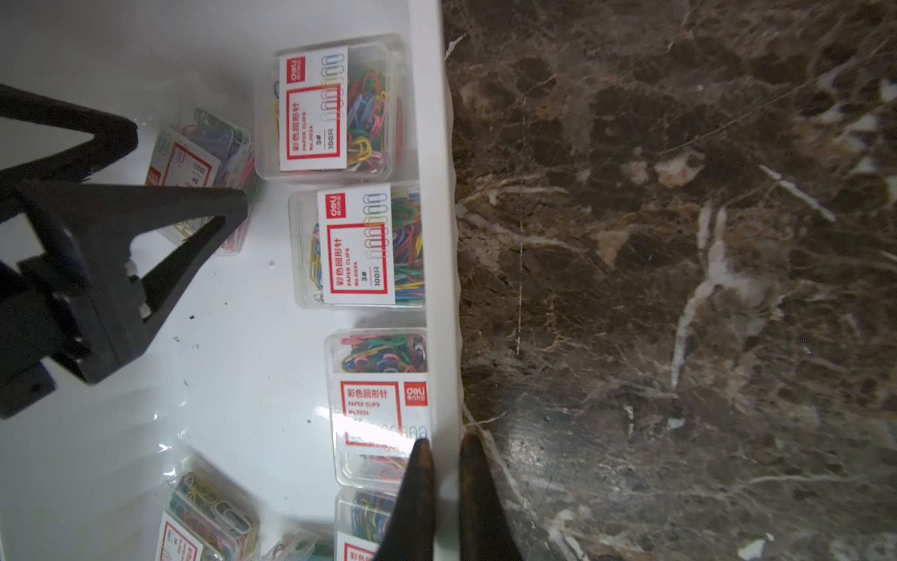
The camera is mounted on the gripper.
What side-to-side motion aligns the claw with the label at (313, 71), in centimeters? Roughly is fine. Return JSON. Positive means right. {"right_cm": -6}
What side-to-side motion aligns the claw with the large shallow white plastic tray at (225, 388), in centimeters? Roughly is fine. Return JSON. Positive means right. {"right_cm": -13}
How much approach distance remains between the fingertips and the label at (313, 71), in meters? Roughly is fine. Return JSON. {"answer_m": 0.09}
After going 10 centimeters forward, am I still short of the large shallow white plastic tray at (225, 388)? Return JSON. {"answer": false}
